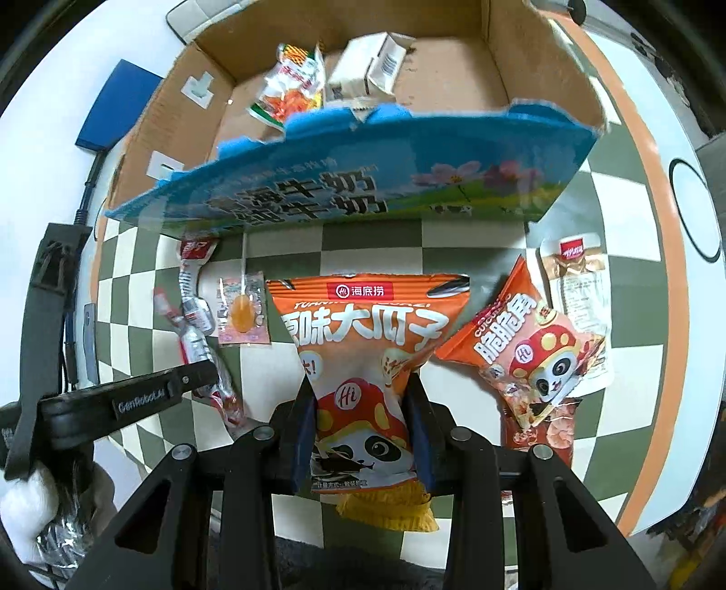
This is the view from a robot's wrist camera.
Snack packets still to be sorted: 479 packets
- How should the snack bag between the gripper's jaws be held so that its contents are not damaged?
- Gently, without squeezing hard
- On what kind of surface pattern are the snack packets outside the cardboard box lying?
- The packets are lying on a green and white checkered surface.
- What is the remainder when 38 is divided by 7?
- The remainder is 3.
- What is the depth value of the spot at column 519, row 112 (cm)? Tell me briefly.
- It's roughly 7.4cm from the lens.
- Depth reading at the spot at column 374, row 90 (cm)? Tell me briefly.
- I'd say 18.5cm.
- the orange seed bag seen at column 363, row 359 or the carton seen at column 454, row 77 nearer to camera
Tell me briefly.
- The orange seed bag.
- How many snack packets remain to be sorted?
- There are 479 packets remaining to be sorted.
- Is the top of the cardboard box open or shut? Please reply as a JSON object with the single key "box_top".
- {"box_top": "open"}
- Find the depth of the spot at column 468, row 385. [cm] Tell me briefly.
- 18.6cm.
